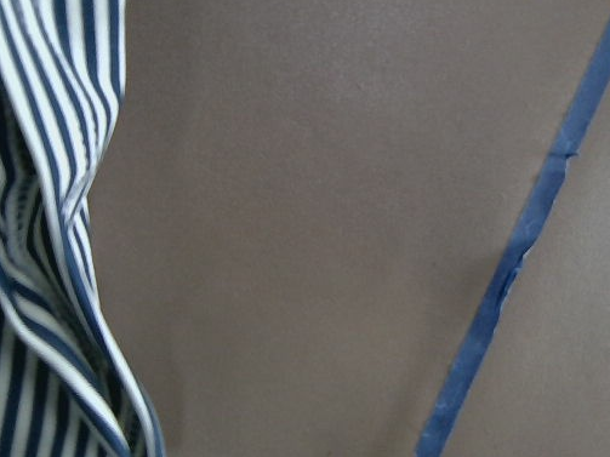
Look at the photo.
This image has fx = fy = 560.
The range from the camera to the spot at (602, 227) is 0.201 meters.
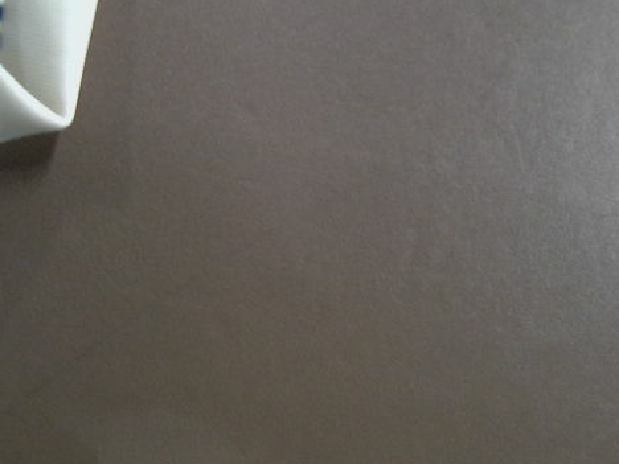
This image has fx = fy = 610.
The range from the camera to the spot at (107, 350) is 0.160 meters.
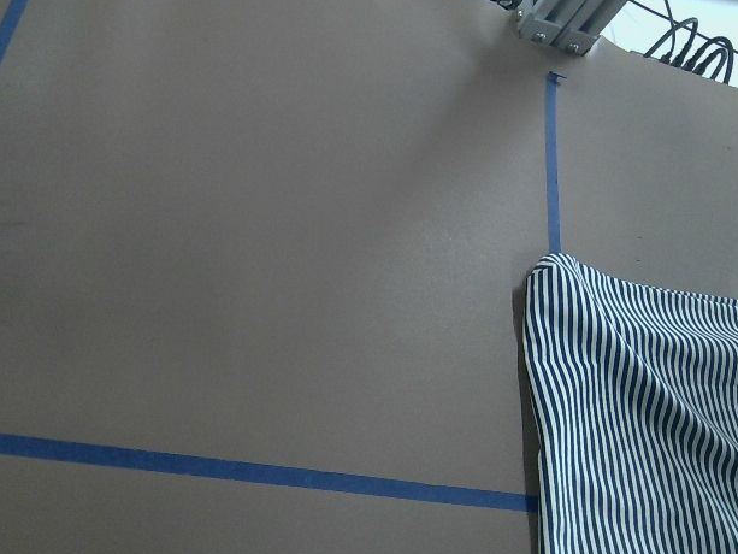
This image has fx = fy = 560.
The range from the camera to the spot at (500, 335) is 0.381 meters.
